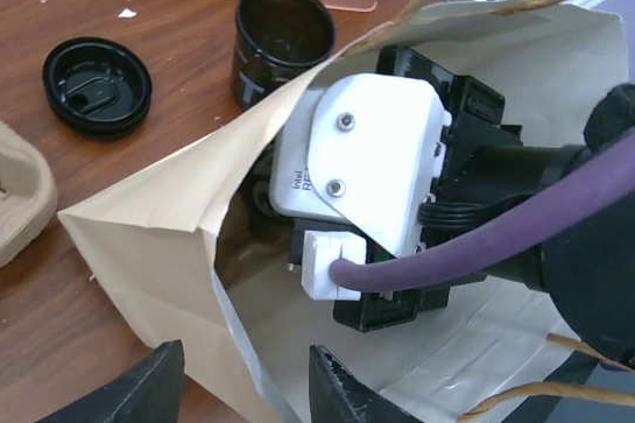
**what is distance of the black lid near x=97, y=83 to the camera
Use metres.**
0.406 metres

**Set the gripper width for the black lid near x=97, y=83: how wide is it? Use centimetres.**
8.8 centimetres

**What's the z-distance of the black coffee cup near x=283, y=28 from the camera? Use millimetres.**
429 millimetres

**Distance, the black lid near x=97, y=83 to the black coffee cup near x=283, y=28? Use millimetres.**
181 millimetres

